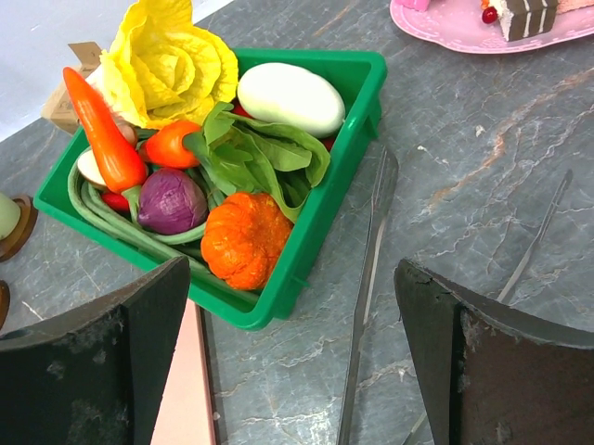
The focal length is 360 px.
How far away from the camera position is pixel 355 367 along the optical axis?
0.271 metres

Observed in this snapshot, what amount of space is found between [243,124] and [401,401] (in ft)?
0.816

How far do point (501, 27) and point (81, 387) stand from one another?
39.9 centimetres

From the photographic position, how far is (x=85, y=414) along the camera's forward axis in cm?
7.7

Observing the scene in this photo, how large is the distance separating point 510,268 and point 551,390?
0.223m

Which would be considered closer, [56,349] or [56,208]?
[56,349]

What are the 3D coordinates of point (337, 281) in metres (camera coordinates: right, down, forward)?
(0.035, 0.048, 0.305)

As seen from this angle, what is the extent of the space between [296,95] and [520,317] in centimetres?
27.1

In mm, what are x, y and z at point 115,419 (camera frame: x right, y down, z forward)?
(-45, 49, 89)

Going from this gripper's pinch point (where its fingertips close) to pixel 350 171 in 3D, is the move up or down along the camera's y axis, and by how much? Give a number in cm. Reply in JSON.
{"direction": "up", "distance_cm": 6.4}

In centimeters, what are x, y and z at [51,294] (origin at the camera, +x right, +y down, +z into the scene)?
(-30.8, 8.9, 45.4)

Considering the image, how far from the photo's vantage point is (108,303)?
9.8cm

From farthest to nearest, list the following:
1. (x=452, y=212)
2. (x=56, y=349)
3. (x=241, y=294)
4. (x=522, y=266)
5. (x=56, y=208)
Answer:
(x=56, y=208) → (x=241, y=294) → (x=452, y=212) → (x=522, y=266) → (x=56, y=349)

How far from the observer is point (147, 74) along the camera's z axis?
0.341 meters

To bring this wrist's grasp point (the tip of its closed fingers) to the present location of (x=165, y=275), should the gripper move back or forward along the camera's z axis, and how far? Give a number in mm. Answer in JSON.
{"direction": "back", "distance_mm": 24}

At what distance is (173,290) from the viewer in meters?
0.132

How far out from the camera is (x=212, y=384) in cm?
31.5

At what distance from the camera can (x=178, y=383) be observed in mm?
325

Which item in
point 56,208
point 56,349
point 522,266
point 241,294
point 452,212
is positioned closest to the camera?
point 56,349

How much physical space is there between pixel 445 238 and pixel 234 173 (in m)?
0.178

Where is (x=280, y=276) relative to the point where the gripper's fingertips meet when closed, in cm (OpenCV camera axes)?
(-0.8, 2.0, 10.6)

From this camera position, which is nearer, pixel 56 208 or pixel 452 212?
pixel 452 212

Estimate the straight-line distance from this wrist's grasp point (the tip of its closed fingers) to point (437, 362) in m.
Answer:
0.065

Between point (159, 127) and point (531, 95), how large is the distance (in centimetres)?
33.5

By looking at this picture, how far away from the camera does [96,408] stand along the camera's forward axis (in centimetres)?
8.1

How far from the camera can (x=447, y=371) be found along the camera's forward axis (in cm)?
10.1
